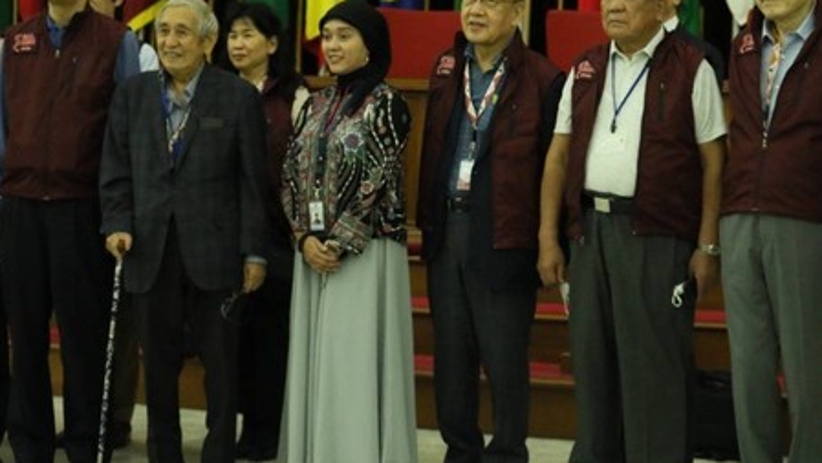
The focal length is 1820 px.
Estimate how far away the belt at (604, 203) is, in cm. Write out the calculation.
Endpoints: (580, 200), (633, 206)
Actual size ≈ 15.2 cm
Apparent size = √((633 − 580)² + (206 − 200)²) = 53 px
Depth = focal length × actual size ÷ apparent size = 1820 × 15.2 ÷ 53 = 522.0 cm
